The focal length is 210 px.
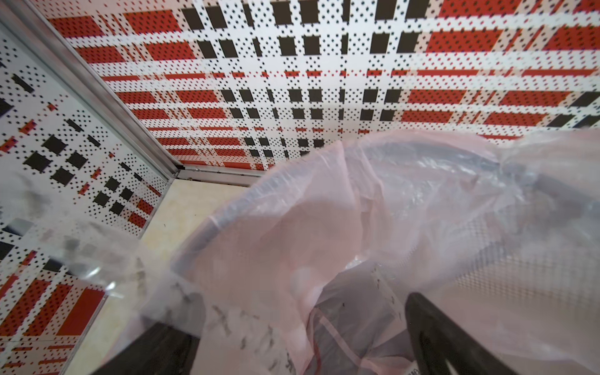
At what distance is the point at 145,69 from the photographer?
0.313 meters

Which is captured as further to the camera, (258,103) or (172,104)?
(172,104)

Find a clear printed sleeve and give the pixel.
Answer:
[97, 256]

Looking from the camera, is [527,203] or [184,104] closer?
[527,203]

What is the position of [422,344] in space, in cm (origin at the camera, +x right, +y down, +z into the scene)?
(4.7, 5.9, 8.3)

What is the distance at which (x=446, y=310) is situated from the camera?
18.6cm

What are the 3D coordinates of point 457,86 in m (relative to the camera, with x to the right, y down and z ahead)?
(0.195, -0.117, 0.265)

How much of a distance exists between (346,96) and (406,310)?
0.269 metres

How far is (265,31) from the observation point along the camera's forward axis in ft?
0.812

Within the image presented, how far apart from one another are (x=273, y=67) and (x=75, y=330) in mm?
497

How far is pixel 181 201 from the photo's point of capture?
1.447 feet

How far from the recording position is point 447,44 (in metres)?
0.230

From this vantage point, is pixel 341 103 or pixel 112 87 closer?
pixel 341 103

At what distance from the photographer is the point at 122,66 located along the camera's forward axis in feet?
1.043

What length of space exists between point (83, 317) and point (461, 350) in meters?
0.525

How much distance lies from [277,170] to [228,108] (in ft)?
0.986

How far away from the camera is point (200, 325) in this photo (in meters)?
0.080

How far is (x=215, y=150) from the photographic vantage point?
0.444 meters

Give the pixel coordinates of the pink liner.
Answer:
(292, 211)
